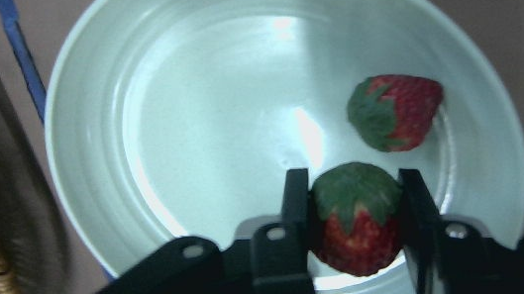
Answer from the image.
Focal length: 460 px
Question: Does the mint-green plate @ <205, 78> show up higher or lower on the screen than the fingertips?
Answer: Higher

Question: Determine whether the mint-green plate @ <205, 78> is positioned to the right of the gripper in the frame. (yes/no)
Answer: No

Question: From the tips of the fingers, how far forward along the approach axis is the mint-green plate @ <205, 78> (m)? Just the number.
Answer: 0.05

